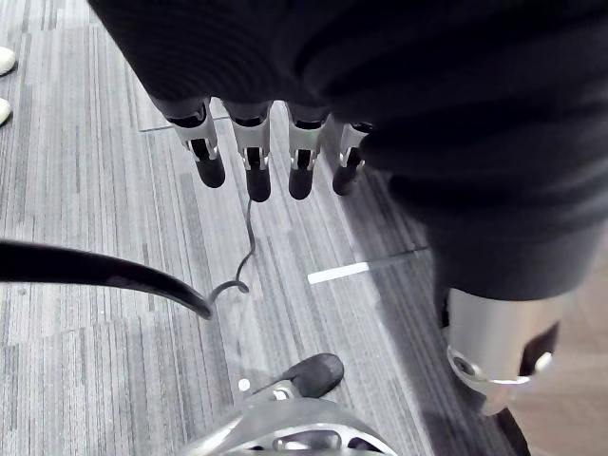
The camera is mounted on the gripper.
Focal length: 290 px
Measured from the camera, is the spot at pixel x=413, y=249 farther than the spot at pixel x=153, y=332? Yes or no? Yes
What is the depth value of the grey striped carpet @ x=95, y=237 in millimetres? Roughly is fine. 607
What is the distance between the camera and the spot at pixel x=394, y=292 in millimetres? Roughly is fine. 607
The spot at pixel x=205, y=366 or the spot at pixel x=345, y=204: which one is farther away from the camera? spot at pixel x=345, y=204
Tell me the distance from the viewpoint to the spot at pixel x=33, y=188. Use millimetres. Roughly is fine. 637
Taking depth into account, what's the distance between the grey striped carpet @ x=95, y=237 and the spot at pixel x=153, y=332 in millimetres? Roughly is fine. 246
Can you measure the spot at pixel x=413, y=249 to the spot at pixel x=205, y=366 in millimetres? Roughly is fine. 490
